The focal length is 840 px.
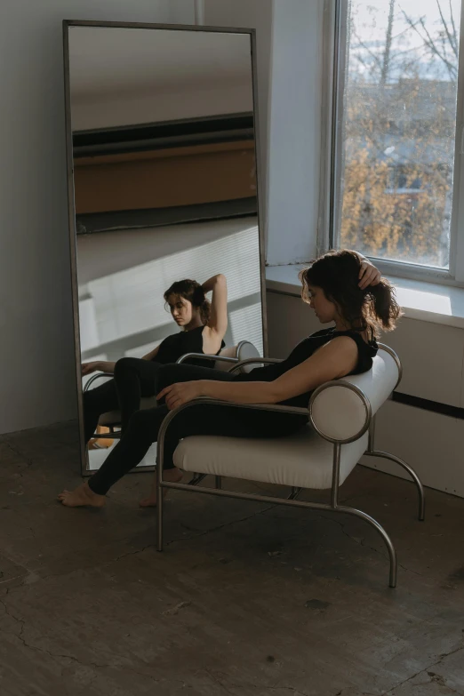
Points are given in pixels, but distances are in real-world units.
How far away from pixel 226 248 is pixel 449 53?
4.20 ft

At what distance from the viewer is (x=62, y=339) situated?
13.5ft

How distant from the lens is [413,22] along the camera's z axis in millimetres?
3750

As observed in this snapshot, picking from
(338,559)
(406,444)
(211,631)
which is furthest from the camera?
(406,444)

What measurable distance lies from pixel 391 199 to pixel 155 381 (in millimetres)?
1461

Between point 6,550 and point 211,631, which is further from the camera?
point 6,550

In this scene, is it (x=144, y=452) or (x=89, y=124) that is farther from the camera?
(x=89, y=124)

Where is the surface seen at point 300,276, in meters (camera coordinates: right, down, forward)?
(0.24, -0.25, 2.93)

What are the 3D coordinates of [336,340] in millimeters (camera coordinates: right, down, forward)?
(328, -22, 2637)

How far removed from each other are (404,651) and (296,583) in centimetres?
47

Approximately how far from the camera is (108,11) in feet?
13.0

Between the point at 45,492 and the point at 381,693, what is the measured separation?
1.72m

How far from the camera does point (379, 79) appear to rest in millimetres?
3943

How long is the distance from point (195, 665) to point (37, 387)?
2.15m

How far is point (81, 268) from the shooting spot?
11.7 feet

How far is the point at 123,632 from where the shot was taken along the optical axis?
2387 mm

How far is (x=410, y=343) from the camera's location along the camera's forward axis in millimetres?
3443

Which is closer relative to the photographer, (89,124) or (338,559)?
(338,559)

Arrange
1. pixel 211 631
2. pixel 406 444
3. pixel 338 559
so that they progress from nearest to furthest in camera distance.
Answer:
pixel 211 631
pixel 338 559
pixel 406 444

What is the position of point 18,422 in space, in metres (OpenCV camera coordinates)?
(-1.04, 0.36, 4.07)

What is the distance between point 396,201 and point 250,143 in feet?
2.44

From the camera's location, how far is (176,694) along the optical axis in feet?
6.90

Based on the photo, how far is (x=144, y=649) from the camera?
2.30 metres
